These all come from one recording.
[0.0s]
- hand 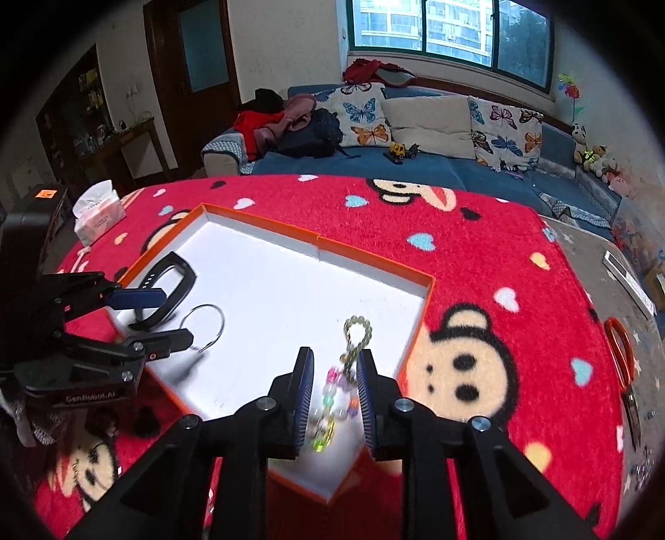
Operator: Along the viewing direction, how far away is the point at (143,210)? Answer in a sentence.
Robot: I'd estimate 15.3 in.
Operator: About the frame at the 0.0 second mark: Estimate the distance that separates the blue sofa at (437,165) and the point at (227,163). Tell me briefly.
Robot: Roughly 42.6 in.
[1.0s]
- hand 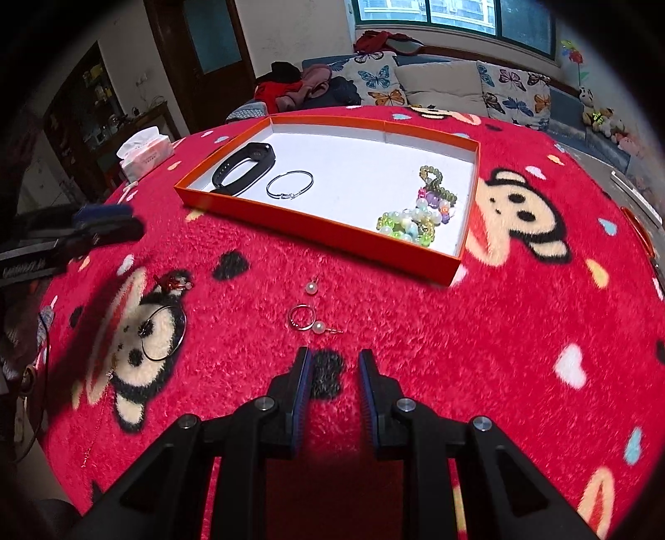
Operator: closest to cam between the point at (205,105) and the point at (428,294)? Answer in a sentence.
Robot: The point at (428,294) is in front.
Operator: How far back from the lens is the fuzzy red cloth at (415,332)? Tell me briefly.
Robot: Close to 5.7 in.
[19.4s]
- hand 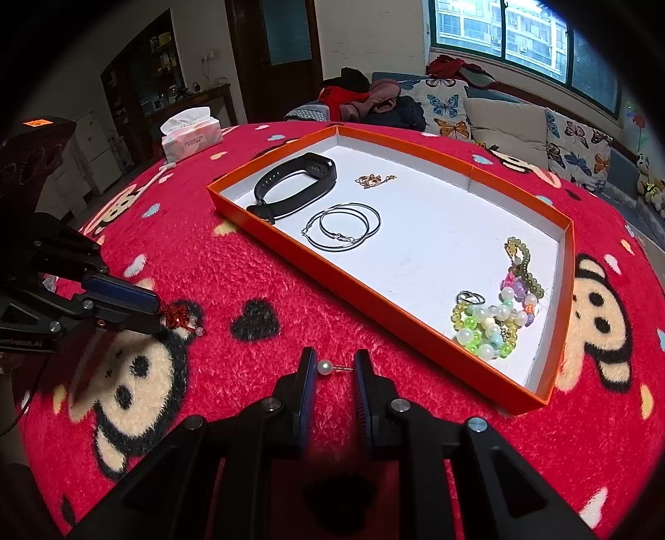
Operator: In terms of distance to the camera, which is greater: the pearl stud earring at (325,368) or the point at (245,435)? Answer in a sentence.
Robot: The pearl stud earring at (325,368) is the farther one.
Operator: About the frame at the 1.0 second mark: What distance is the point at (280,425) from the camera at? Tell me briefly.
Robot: Close to 2.8 in.
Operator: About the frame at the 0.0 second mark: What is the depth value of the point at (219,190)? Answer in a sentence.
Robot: The depth is 15.3 in.
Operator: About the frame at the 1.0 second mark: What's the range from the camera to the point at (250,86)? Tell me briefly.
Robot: Depth: 63.2 in.
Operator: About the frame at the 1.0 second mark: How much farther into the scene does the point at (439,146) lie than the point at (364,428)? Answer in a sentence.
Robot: Depth difference is 5.1 in.
